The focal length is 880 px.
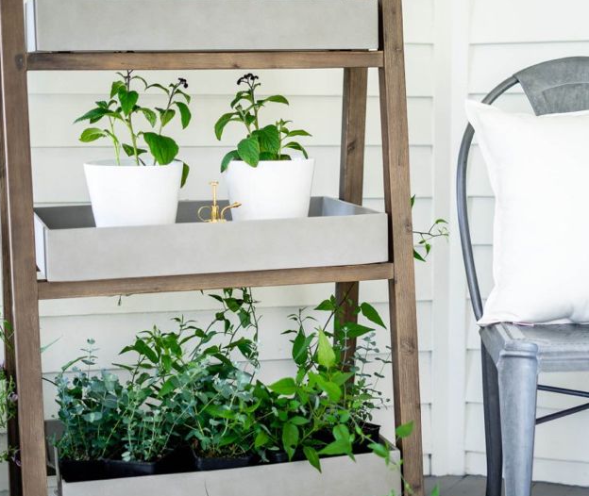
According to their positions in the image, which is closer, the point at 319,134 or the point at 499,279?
the point at 499,279

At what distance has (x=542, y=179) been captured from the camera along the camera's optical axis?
5.83 ft

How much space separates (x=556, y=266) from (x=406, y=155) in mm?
373

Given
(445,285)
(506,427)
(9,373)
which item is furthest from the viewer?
(445,285)

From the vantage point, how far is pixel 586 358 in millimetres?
1650

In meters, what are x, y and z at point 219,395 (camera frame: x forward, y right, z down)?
(1.81, -0.15, 0.30)

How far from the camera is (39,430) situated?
1.63 metres

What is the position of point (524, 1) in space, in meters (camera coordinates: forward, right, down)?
(2.28, 0.60, -0.64)

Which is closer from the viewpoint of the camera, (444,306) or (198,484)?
(198,484)

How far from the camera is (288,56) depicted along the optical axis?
1.70 meters

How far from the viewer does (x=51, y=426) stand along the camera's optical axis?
6.99 ft

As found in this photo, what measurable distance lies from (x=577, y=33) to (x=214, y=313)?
46.7 inches

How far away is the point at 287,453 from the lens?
1.77m

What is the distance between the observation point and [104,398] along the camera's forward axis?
1.82m

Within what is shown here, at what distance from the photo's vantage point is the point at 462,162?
2027 mm

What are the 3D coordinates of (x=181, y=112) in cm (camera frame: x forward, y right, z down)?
(183, -23, -28)

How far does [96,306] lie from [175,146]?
0.63 metres

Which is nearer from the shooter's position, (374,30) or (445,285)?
(374,30)

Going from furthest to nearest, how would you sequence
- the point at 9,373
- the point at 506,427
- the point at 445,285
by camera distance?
the point at 445,285 > the point at 9,373 > the point at 506,427

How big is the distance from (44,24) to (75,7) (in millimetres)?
63

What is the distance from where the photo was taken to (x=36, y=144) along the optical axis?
2.17 m

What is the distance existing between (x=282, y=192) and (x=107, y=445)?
0.63 meters

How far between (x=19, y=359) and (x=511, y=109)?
1388mm
